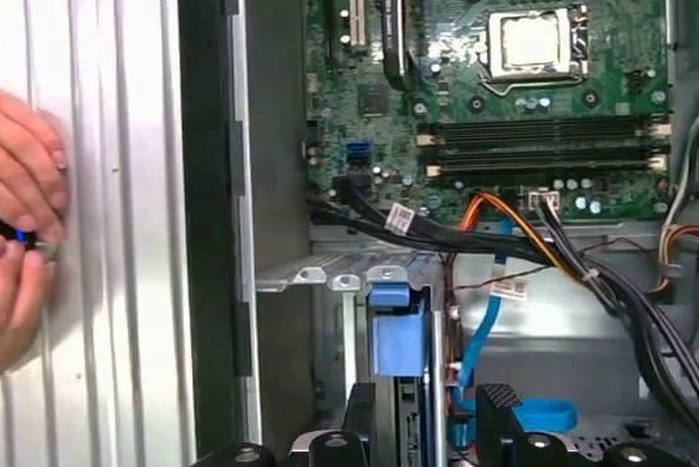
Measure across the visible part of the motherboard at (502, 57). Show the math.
Actual size: about 24.6 cm
Endpoints: (305, 57), (667, 57)
Apparent size = 667 - 305 = 362 px
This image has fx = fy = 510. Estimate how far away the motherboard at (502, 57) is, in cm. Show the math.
Depth = focal length * actual size / apparent size = 510 * 24.6 / 362 = 34.7 cm
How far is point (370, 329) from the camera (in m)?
0.224
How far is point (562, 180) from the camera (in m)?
0.341
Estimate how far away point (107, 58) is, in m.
0.409
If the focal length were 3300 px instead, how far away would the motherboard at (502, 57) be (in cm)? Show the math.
Depth = focal length * actual size / apparent size = 3300 * 24.6 / 362 = 224.3 cm
